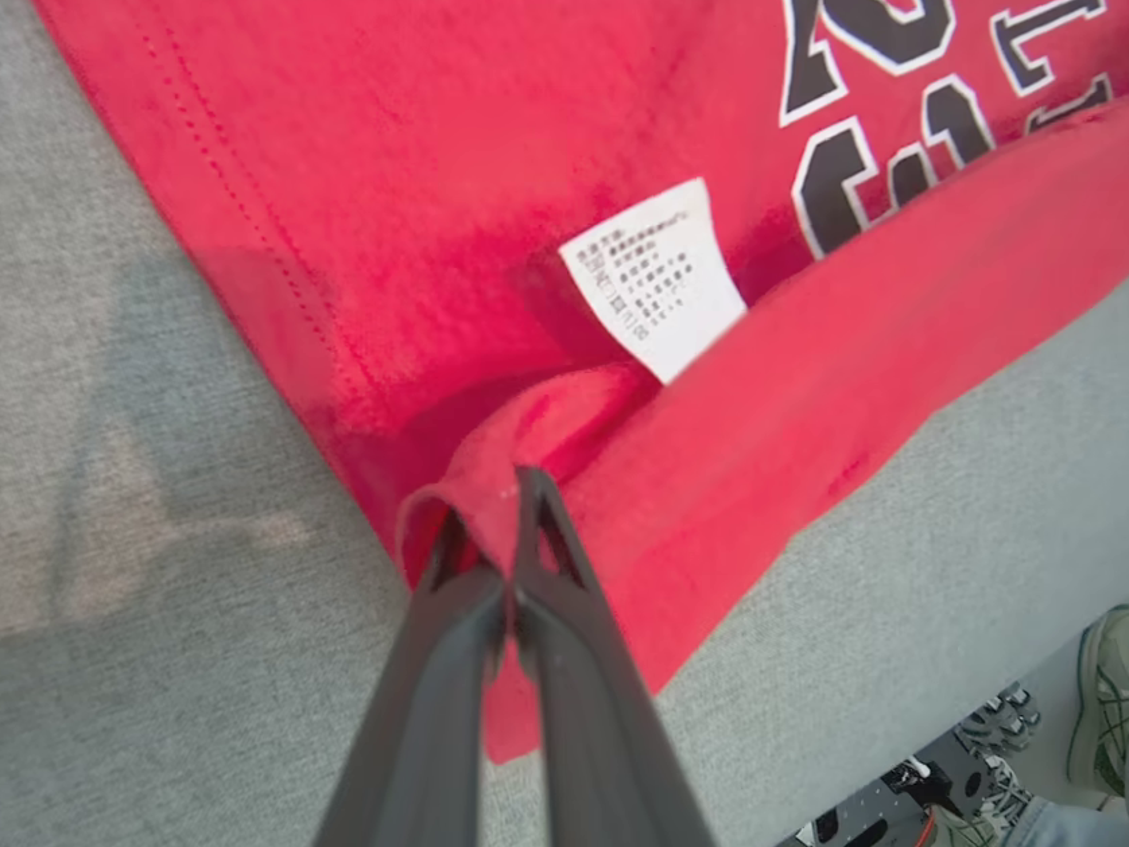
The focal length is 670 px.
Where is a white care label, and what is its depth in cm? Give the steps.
Location: (654, 274)
Endpoints: (627, 210), (702, 352)
Apparent span = √((702 - 627)² + (352 - 210)²) = 161 px
Physical span ≈ 3.2 cm
Depth = focal length × physical span / apparent span = 670 × 3.2 / 161 = 13.3 cm
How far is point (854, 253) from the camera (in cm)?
15.2
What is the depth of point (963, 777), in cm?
55.1
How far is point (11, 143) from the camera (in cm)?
11.2
